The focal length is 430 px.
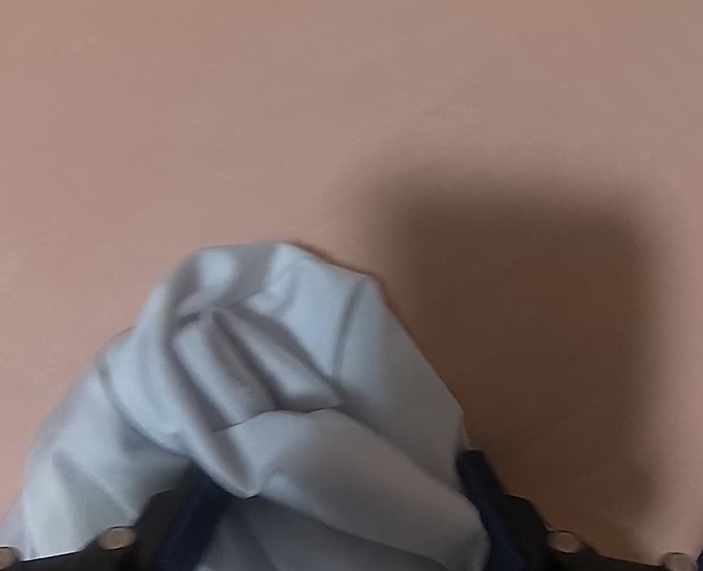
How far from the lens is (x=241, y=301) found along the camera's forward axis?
11.4 centimetres

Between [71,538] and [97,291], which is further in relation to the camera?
[97,291]

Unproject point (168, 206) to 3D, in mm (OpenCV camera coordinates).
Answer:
(-55, -25, 122)

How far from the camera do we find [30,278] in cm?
12.7

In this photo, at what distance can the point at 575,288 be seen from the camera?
0.109 m

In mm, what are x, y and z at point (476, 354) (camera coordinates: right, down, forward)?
(33, 18, 111)

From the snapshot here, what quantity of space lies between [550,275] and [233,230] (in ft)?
0.291

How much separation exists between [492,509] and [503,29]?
135 mm

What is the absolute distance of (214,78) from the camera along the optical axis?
122 mm

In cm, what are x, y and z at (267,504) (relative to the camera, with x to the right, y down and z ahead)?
(-2.1, 5.5, 9.8)

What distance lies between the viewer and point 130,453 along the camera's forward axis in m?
0.100

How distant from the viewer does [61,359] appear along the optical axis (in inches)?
4.87

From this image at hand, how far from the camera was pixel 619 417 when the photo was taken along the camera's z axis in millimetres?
105

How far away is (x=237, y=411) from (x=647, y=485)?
0.414ft

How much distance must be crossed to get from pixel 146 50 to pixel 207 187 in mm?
65

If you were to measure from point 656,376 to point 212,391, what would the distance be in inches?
4.98

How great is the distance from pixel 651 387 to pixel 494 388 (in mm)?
52

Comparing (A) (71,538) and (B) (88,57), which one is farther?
(B) (88,57)

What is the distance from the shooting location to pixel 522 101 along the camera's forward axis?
0.112 metres

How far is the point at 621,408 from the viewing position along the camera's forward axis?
105 millimetres

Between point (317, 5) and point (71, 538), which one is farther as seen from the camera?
point (317, 5)
